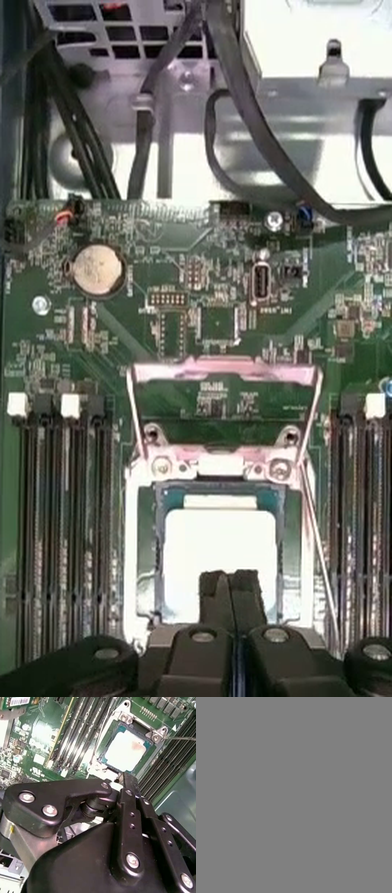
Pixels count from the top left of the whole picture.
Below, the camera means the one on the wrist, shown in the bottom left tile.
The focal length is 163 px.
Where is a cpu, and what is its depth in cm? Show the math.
Position in the image: (125, 752)
Endpoints: (115, 767), (135, 735)
Apparent size = √((135 − 115)² + (767 − 735)²) = 38 px
Physical size ≈ 4.8 cm
Distance = focal length × physical size / apparent size = 163 × 4.8 / 38 = 20.6 cm
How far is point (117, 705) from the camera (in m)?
0.185
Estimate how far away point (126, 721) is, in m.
0.191
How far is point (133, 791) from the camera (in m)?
0.139
